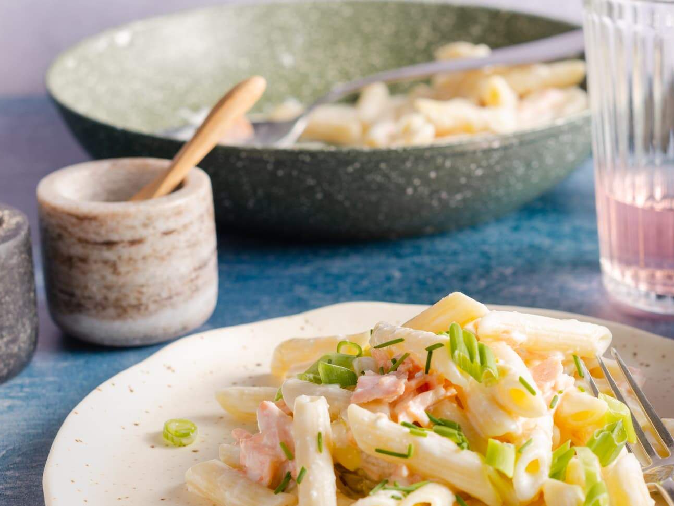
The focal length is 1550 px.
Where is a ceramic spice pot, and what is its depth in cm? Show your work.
Pixel: (127, 252)
Endpoints: (61, 169), (187, 330)
Size in pixels = √((187 - 61)² + (330 - 169)²) = 204 px
Real size ≈ 7.3 cm
Depth = focal length × real size / size in pixels = 1550 × 7.3 / 204 = 55.5 cm
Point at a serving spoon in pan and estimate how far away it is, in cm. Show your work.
Pixel: (399, 75)
Endpoints: (167, 134), (580, 35)
Size in pixels = √((580 - 167)² + (134 - 35)²) = 425 px
Real size ≈ 19.5 cm
Depth = focal length × real size / size in pixels = 1550 × 19.5 / 425 = 71.1 cm
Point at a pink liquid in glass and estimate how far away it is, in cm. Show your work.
Pixel: (657, 238)
Endpoints: (646, 170), (670, 312)
Size in pixels = √((670 - 646)² + (312 - 170)²) = 144 px
Real size ≈ 5.4 cm
Depth = focal length × real size / size in pixels = 1550 × 5.4 / 144 = 58.1 cm
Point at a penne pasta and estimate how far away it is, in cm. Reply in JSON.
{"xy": [314, 460], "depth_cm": 44.2}
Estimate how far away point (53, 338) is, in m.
0.582
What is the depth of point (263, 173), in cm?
60.5
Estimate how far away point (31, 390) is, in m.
0.538
